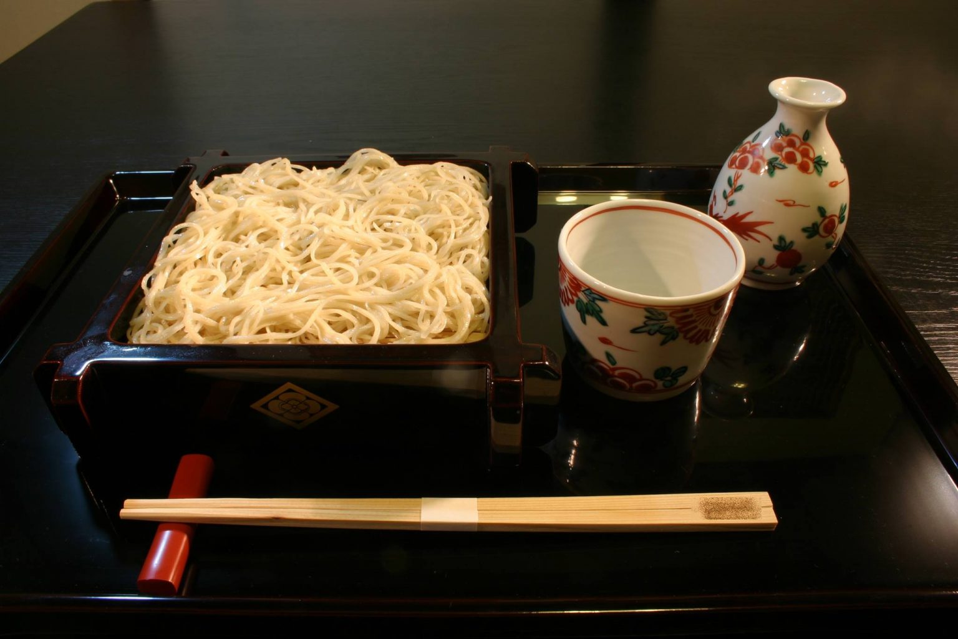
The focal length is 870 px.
- As seen in the photo, which lies farther from the camera: the cooked noodle pile or the wooden chopsticks?
= cooked noodle pile
- What's the camera's distance to the red chopstick rest (mm)? Leave out the unit.
= 322
- Is the white porcelain sake cup further back in the scene than the spot at x=40, y=208?
= No
- Measure the white porcelain sake cup at x=645, y=295 to the wooden chopsticks at x=484, y=512, straight line. Use mm. Leave out the unit.
= 119
- Estimate how far from the lens the spot at x=104, y=396 is. Use mm. Leave out the unit.
= 338
